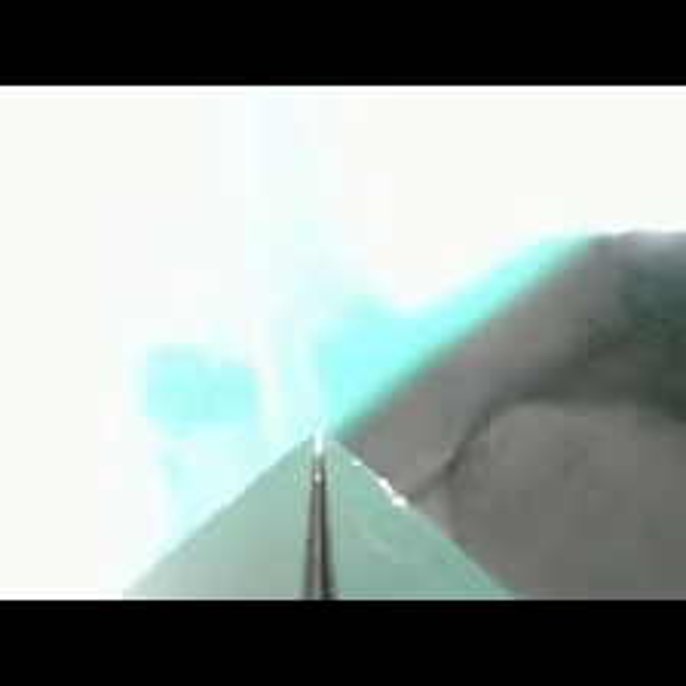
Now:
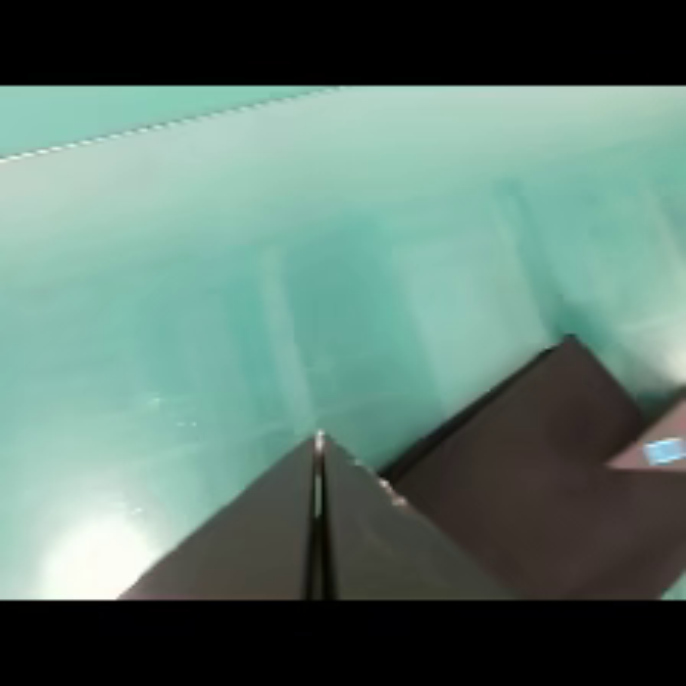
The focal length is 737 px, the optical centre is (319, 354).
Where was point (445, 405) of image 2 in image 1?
[467, 302]
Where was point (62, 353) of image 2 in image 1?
out of view
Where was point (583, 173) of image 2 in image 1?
out of view
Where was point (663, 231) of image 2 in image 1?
out of view
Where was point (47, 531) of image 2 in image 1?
out of view
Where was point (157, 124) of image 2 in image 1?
out of view
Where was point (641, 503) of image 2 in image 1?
out of view
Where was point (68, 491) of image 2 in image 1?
out of view
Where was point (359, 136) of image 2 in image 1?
out of view
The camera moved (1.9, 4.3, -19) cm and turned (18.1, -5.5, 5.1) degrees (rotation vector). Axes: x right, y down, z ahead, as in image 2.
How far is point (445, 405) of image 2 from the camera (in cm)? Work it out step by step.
In image 1: (467, 302)
Lens distortion: small
Corrected for the turn = (467, 302) rotated by (-18.1, 5.5, -5.1) degrees = (553, 523)
Shift in y = 523 − 405 = 118 px
Pixels from centre = 523 − 354 = 169 px
Depth = (focal length × move down − pixels from centre × move ahead) / shift = (737 × 4.3 − 169 × (-19)) / 118 = (3169.1 − (-3211)) / 118 = 6380.1 / 118 = 54.1 cm
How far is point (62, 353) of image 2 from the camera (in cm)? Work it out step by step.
In image 1: out of view, so can't triangulate
Depth by eye ≈ 53.5 cm
